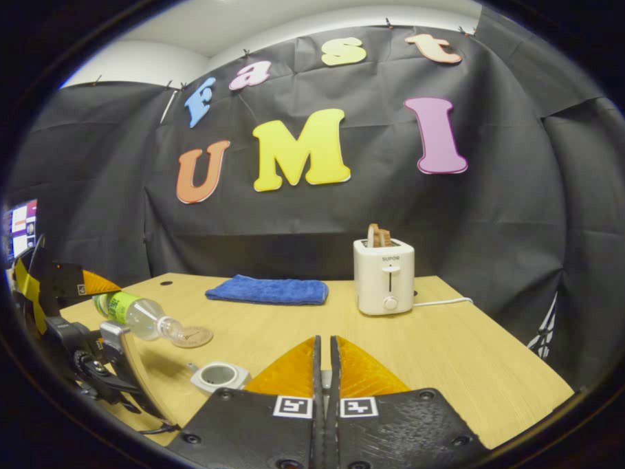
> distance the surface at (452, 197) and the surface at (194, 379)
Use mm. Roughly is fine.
772 millimeters
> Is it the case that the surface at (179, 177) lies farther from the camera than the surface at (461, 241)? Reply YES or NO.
YES
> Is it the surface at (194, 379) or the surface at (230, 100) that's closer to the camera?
the surface at (194, 379)
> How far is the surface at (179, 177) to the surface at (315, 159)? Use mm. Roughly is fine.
753 millimeters
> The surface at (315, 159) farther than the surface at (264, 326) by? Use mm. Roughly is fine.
296 millimeters
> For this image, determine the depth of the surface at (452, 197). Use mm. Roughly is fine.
595 millimeters
